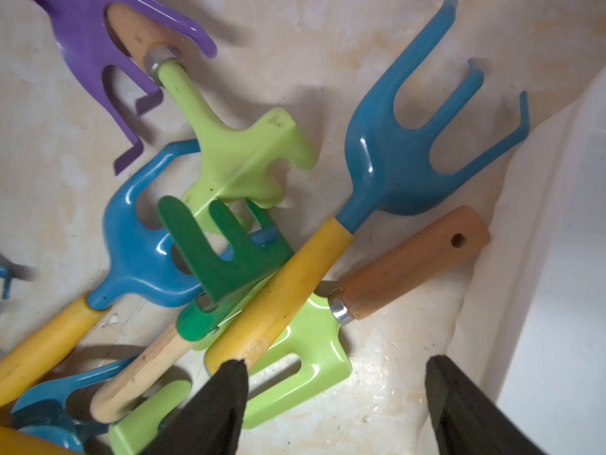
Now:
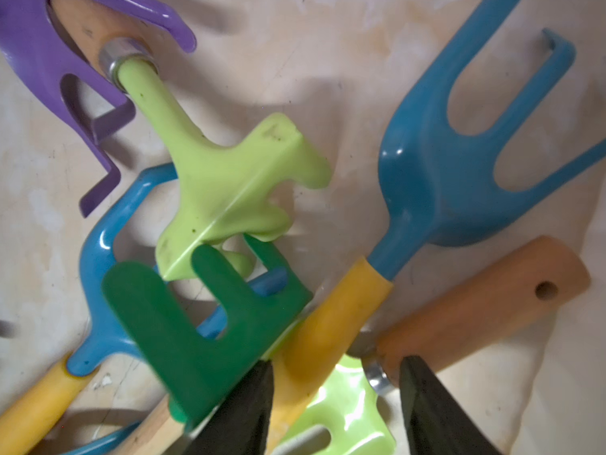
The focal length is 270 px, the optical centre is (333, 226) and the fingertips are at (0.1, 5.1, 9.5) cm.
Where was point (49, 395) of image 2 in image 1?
[69, 325]
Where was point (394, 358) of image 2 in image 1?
[352, 291]
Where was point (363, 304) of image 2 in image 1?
[330, 249]
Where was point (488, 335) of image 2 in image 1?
[420, 273]
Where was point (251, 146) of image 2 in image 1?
[258, 129]
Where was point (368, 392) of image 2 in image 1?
[332, 325]
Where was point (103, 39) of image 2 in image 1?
[149, 45]
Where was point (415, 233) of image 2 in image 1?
[370, 198]
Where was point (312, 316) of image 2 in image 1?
[292, 259]
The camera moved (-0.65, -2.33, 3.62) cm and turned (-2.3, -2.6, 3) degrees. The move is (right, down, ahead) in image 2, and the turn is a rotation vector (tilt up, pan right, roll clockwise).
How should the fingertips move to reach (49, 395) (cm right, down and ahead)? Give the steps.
Match in image 1: (69, 325)
Lens distortion: small
Without the rotation = (69, 325) rotated by (2.3, 2.6, -3) degrees = (100, 322)
Disparity in y = 322 - 395 = -73 px
Pixels from centre = 322 - 226 = 96 px
Depth = (focal length × move down - pixels from centre × move ahead) / disparity = (270 × (-2.33) - 96 × 3.62) / (-73) = (-629.1 - 347.52) / (-73) = -976.62 / (-73) = 13.4 cm
Right of the camera ≈ -14.2 cm
Down from the camera ≈ 7.8 cm
Offset = (right, down, depth) - fingertips = (-14.2, 7.8, 13.4) - (0.1, 5.1, 9.5) = (-14.3, 2.7, 3.9) cm
Is that point where the fingertips would close? no
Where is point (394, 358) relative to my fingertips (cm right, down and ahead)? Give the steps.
Match in image 1: (352, 291)
Lens distortion: small
Without the rotation = (352, 291) rotated by (2.3, 2.6, -3) degrees = (367, 279)
Disparity in y = 279 - 358 = -79 px
Pixels from centre = 279 - 226 = 53 px
Depth = (focal length × move down - pixels from centre × move ahead) / disparity = (270 × (-2.33) - 53 × 3.62) / (-79) = (-629.1 - 191.86) / (-79) = -820.96 / (-79) = 10.4 cm
Right of the camera ≈ 2.4 cm
Down from the camera ≈ 4.7 cm
Offset = (right, down, depth) - fingertips = (2.4, 4.7, 10.4) - (0.1, 5.1, 9.5) = (2.3, -0.4, 0.9) cm
Is that point where the fingertips would close? maybe
